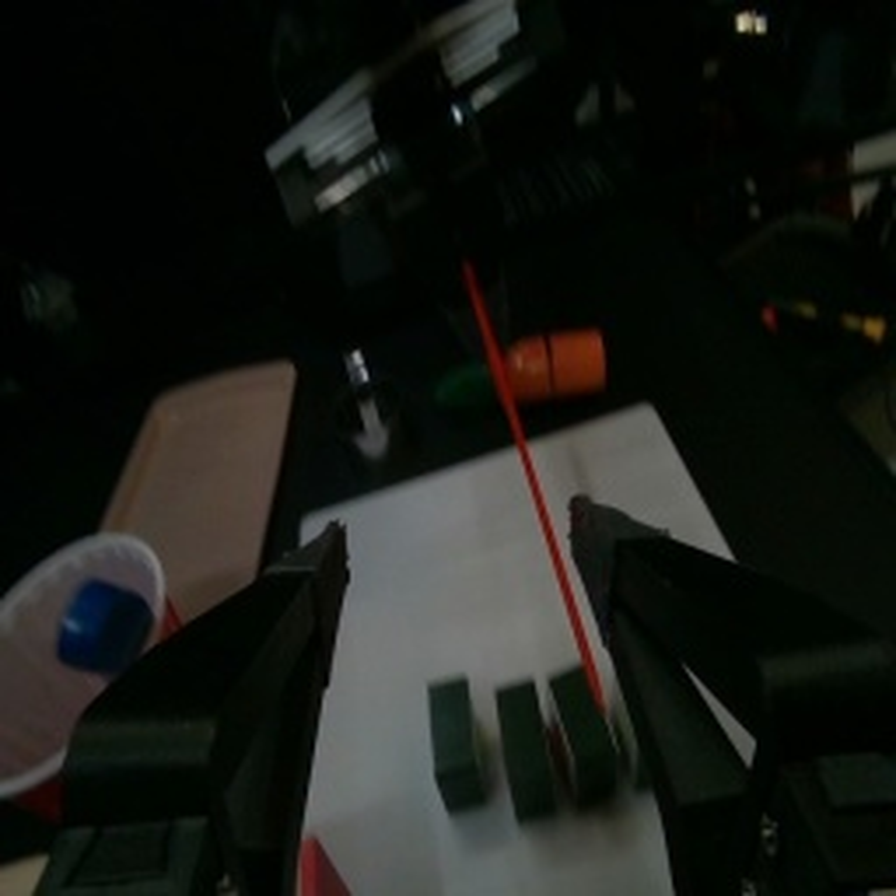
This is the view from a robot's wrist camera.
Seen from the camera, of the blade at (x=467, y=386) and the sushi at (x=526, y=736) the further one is the blade.
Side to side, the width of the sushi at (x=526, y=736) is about 2 cm.
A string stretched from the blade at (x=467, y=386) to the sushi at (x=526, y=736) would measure 23 cm.
